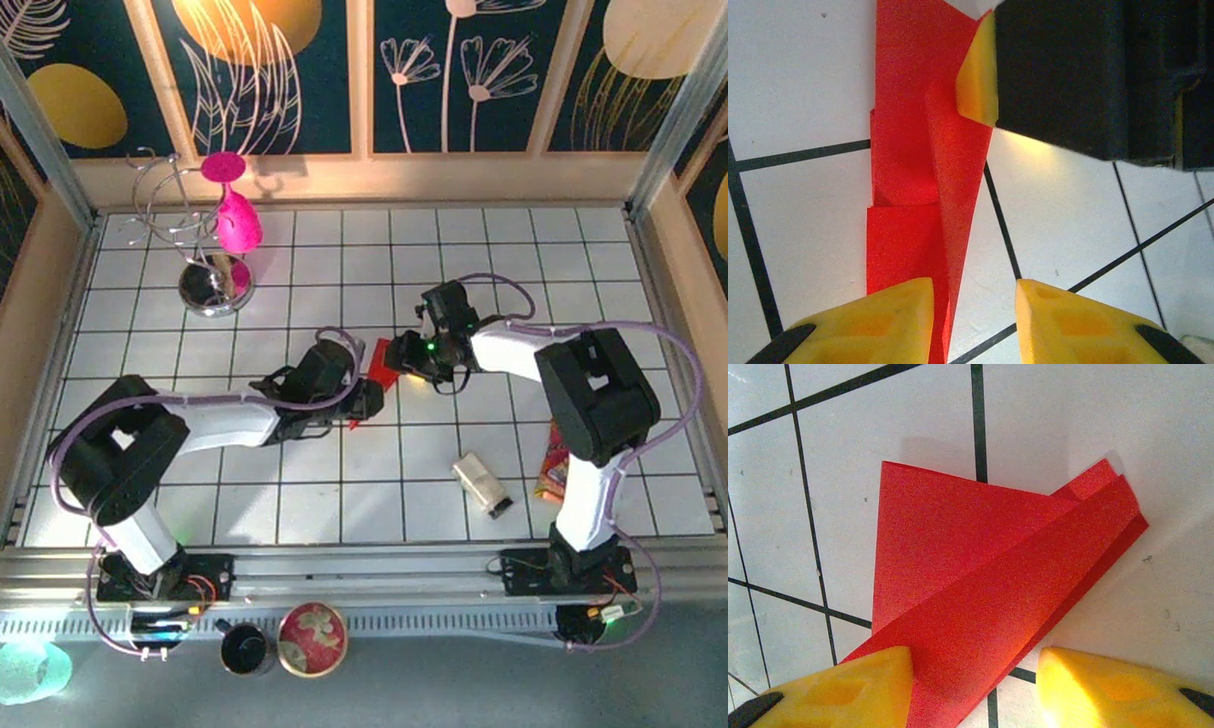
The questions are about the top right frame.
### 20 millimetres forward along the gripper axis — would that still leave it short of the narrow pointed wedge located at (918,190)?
Yes.

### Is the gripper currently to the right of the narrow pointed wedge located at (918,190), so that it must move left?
Yes.

